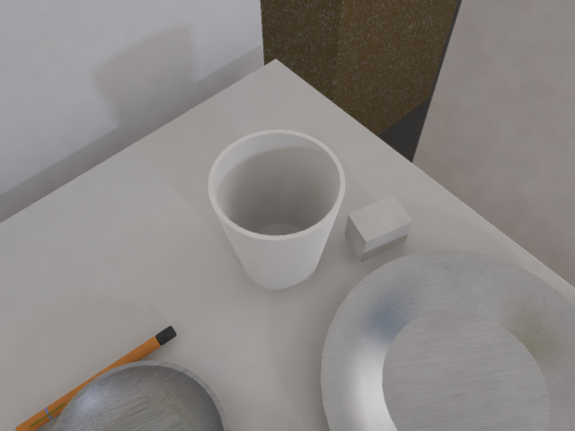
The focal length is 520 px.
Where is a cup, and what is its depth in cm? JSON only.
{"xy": [277, 203], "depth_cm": 37.6}
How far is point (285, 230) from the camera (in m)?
0.39
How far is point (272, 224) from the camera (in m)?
0.39
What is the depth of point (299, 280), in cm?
35.8
